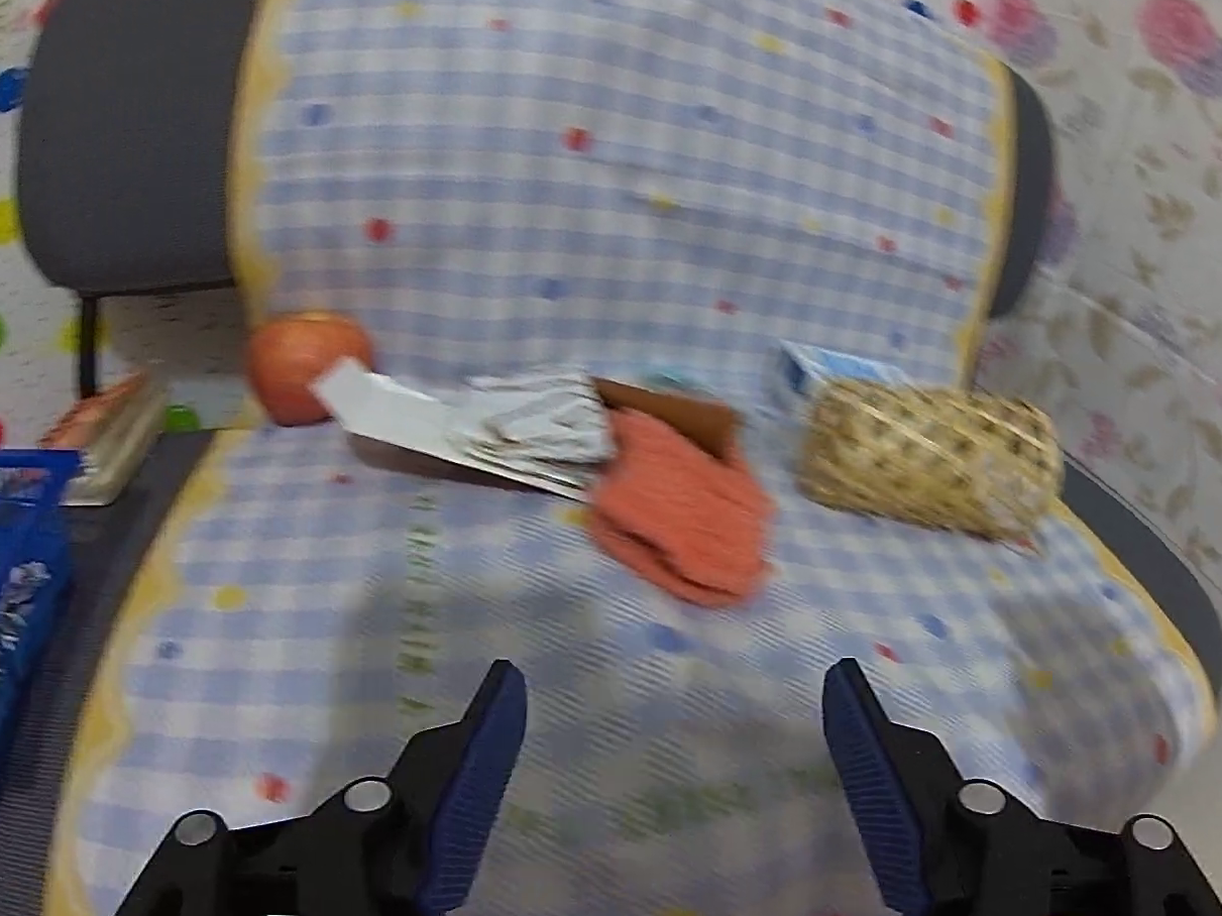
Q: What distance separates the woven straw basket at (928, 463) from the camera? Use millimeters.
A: about 303 millimeters
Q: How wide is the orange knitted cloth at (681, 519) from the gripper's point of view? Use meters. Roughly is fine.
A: about 0.07 meters
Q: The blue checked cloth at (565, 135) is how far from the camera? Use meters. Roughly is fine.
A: about 0.32 meters
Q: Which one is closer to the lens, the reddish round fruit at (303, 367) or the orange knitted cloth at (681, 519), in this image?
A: the orange knitted cloth
